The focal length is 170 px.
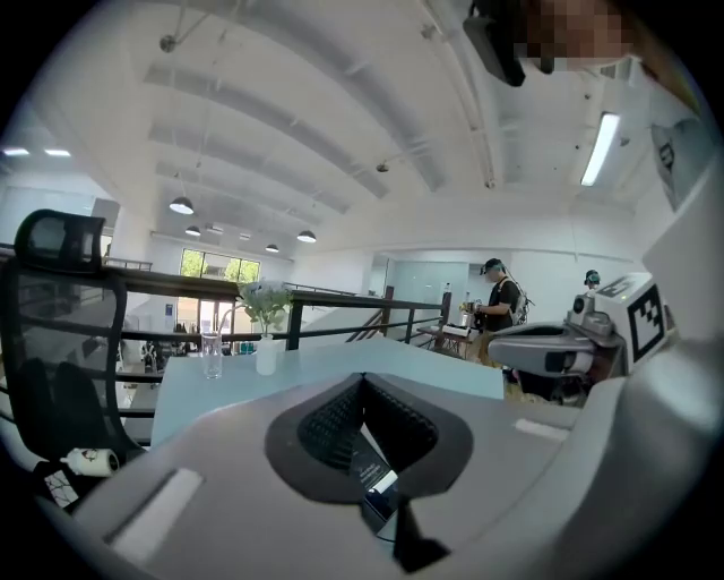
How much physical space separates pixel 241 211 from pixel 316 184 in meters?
2.75

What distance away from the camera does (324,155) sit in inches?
112.56

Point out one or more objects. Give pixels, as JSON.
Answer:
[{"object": "glass", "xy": [212, 352]}]

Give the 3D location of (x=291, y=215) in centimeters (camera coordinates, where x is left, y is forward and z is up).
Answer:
(214.5, 492.0, 228.8)

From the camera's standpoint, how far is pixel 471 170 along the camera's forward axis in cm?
245.7

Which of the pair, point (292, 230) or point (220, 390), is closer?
point (220, 390)

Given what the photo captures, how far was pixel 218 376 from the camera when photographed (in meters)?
0.38

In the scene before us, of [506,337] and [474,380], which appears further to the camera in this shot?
[474,380]

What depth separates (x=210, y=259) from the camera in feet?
15.43

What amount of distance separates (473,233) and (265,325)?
11.466 ft

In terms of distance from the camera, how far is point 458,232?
2950 mm

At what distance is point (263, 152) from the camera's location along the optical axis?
281.8 cm

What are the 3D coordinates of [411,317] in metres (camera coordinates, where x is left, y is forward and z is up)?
(-0.577, 1.856, -0.327)

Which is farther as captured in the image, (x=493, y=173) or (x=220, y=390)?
(x=493, y=173)

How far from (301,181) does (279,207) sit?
3.960 feet

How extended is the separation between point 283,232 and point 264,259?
4.077ft

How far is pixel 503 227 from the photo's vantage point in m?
2.39

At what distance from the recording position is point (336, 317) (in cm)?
277.4
